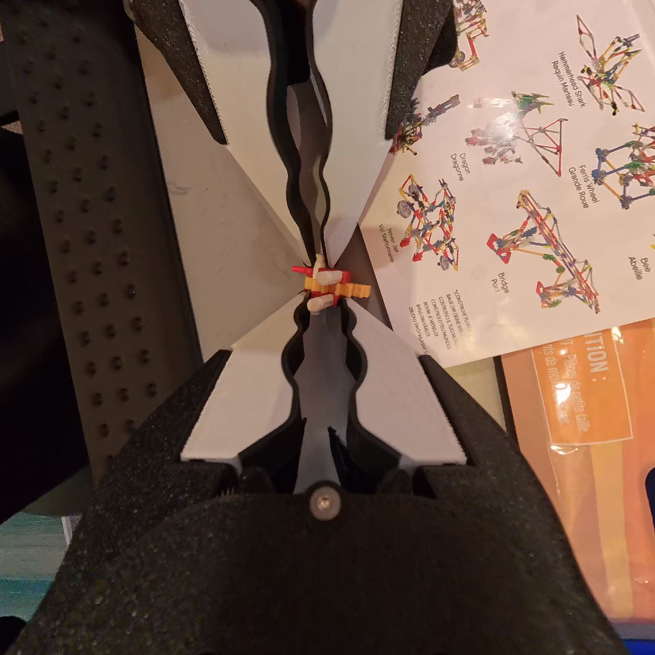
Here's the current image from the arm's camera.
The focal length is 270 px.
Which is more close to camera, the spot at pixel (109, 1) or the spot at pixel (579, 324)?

the spot at pixel (579, 324)

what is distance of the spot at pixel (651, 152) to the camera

115 millimetres

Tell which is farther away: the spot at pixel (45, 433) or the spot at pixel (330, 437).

the spot at pixel (45, 433)

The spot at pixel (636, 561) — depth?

119 millimetres

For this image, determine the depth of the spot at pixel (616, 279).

116 millimetres

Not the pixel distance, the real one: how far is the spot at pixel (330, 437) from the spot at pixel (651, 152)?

200 millimetres

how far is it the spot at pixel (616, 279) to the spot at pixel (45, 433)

393 millimetres

